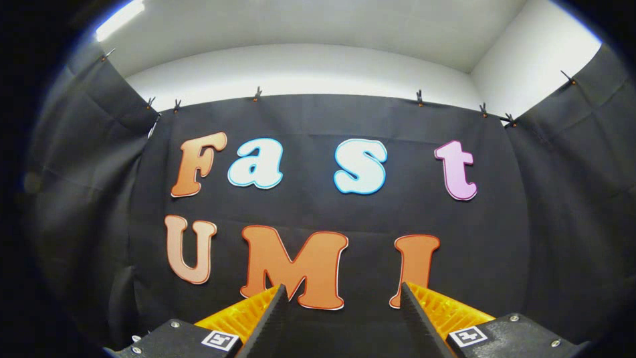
- How far does the spot at pixel (474, 120) lie from the point of view of this shot?
- about 89.3 cm
- Estimate how far from the lens the spot at pixel (224, 202) is.
- about 78.1 cm
- Between the spot at pixel (465, 71) and the spot at pixel (273, 195), which is at greater depth?
- the spot at pixel (465, 71)
- Find which of the spot at pixel (420, 132) and the spot at pixel (313, 46) lies farther from the camera.
- the spot at pixel (313, 46)
